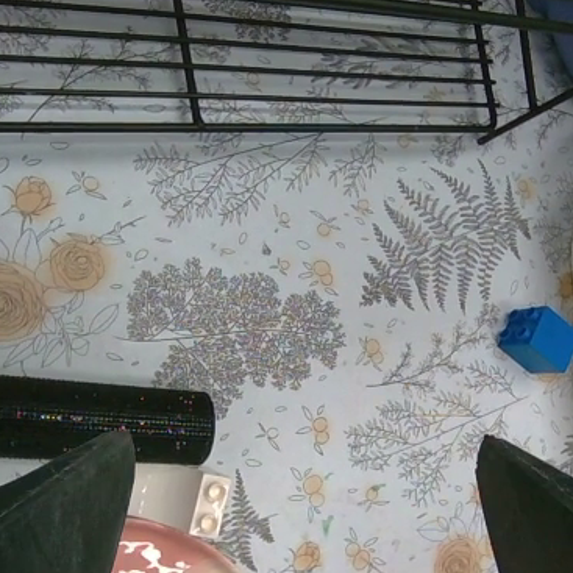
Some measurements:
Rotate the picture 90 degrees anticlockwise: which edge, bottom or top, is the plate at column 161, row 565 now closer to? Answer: bottom
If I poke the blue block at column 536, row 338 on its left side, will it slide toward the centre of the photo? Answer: no
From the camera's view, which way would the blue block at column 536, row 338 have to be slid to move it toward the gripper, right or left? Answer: left
